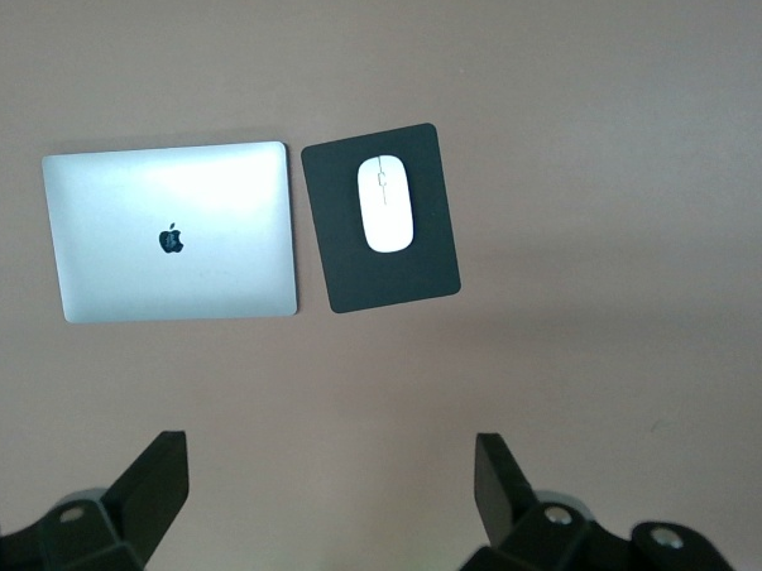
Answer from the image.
> Distance from the end of the fingers to the mouse, please. Answer in millimetres. Tell me briefly.
433 millimeters.
